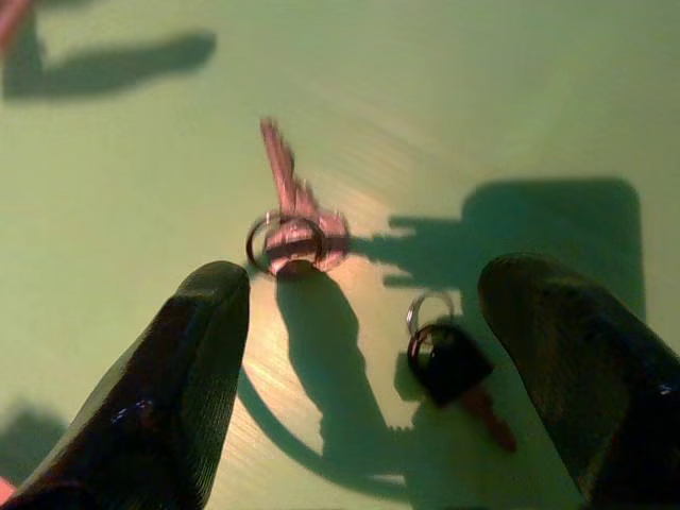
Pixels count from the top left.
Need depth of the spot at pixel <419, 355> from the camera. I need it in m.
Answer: ~0.124 m
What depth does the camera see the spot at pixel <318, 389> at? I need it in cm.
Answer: ~12.8 cm
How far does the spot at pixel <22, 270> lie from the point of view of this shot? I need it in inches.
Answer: ~5.4 in
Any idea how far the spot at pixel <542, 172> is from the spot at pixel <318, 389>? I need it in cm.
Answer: ~9.0 cm
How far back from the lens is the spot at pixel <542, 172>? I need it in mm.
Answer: ~121 mm
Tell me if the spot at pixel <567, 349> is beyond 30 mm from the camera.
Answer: yes
